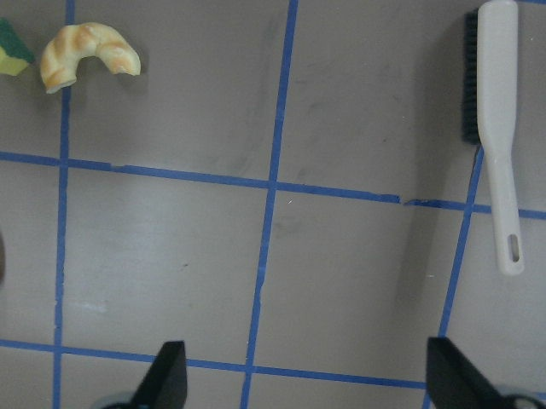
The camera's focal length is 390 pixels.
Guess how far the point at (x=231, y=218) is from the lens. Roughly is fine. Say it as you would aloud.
forty-eight centimetres
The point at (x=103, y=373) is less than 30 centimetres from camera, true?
no
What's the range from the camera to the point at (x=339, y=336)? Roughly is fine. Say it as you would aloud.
fifty-one centimetres
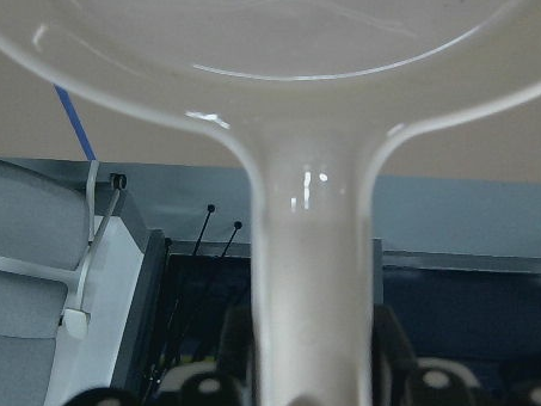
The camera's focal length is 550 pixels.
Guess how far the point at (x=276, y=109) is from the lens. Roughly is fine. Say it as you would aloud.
sixteen centimetres
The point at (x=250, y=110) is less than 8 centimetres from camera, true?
no
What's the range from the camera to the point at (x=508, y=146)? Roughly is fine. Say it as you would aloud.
forty-nine centimetres
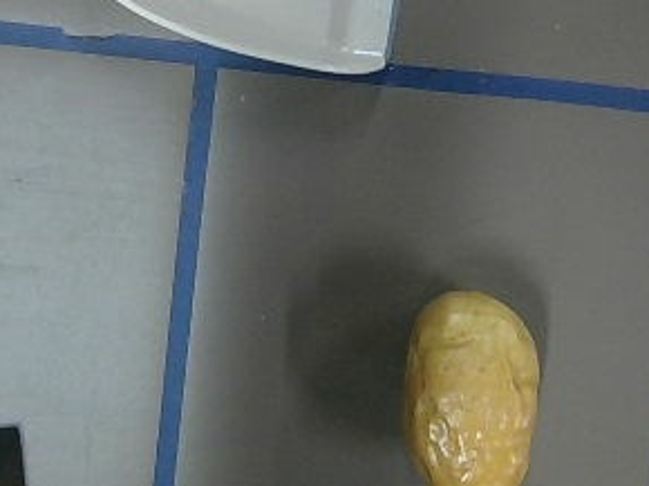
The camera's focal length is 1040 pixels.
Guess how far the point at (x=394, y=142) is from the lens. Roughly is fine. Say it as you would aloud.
forty-six centimetres
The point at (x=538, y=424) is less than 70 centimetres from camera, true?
yes
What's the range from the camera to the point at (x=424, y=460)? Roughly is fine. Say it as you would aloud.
forty-five centimetres
